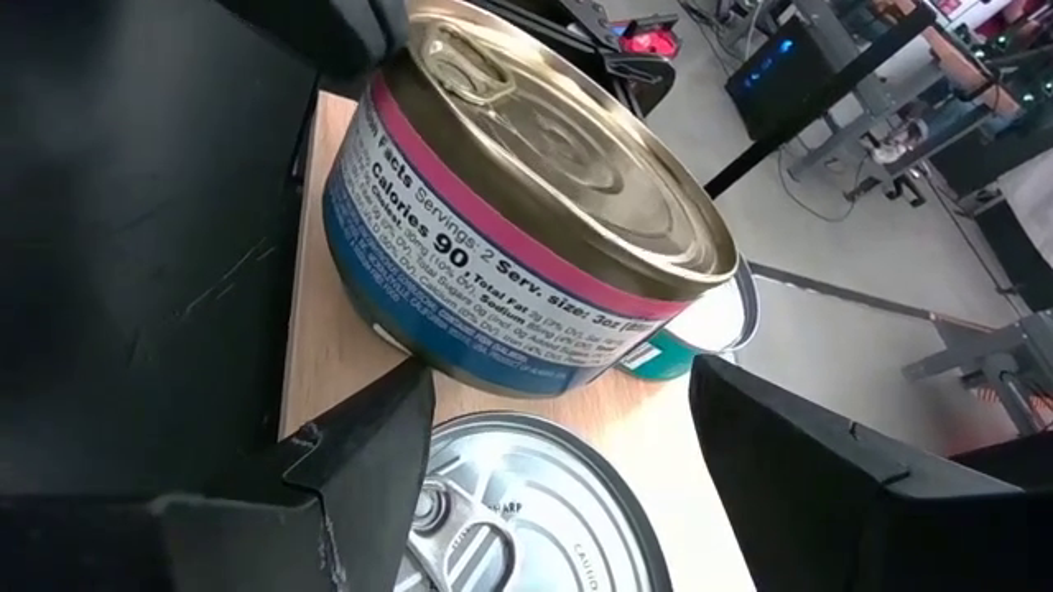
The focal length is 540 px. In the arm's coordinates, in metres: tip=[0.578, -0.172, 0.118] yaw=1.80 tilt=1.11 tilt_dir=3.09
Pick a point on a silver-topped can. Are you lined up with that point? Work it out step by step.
Silver-topped can: pixel (492, 504)
Going straight down, the gripper lands at: (577, 383)
Offset right in the picture ~ 0.000 m
Offset up in the picture ~ -0.014 m
Picture right, in the arm's axes = (cos(yaw), sin(yaw)) = (cos(1.80), sin(1.80)) = (-0.227, 0.974)
Picture up, in the arm's axes = (-sin(yaw), cos(yaw)) = (-0.974, -0.227)
Move = offset right * picture right + offset up * picture up = 0.000 * (-0.227, 0.974) + (-0.014) * (-0.974, -0.227) = (0.014, 0.003) m
New position = tip + move = (0.578, -0.172) + (0.014, 0.003) = (0.592, -0.169) m
Length of the move = sqrt(0.014**2 + 0.003**2) = 0.014 m
Lined up (within 0.02 m)? 0.014 < 0.02, so yes
